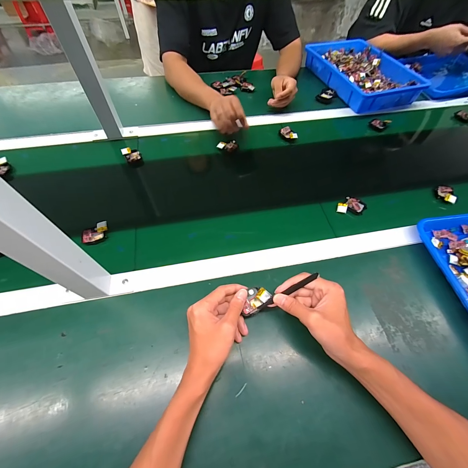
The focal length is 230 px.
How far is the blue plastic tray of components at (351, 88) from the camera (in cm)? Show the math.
Edges: (308, 44), (406, 106)
Actual size across the view ≈ 39.3 cm
Size in pixels = √((406 − 308)² + (106 − 44)²) = 116 px
Depth = focal length × actual size ÷ size in pixels = 230 × 39.3 ÷ 116 = 77.9 cm
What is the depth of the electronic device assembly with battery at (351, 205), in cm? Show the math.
Edges: (337, 204), (366, 207)
Actual size across the view ≈ 6.6 cm
Size in pixels = √((366 − 337)² + (207 − 204)²) = 29 px
Depth = focal length × actual size ÷ size in pixels = 230 × 6.6 ÷ 29 = 52.3 cm
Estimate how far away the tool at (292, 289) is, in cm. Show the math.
Edges: (261, 307), (319, 274)
Actual size across the view ≈ 10.2 cm
Size in pixels = √((319 − 261)² + (307 − 274)²) = 67 px
Depth = focal length × actual size ÷ size in pixels = 230 × 10.2 ÷ 67 = 35.0 cm
